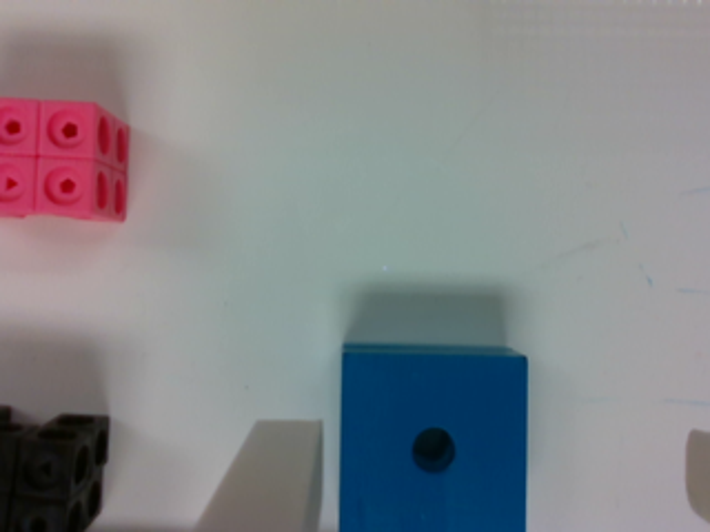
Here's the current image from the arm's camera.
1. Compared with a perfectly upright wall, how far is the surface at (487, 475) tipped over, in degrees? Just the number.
89
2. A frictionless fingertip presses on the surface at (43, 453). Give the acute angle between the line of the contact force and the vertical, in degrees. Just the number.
4
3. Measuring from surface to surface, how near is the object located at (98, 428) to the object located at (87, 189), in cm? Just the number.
7.4
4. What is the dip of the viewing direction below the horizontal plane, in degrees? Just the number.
88
